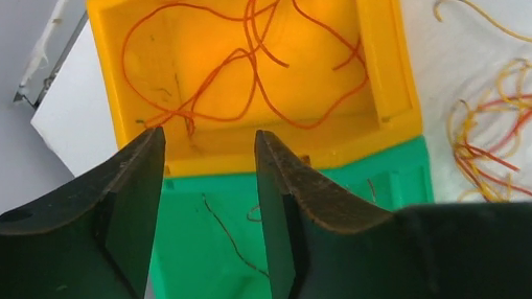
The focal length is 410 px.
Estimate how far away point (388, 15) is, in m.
0.222
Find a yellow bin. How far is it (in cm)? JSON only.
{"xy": [165, 53], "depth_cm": 31.1}
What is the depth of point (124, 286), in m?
0.092
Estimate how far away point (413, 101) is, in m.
0.225
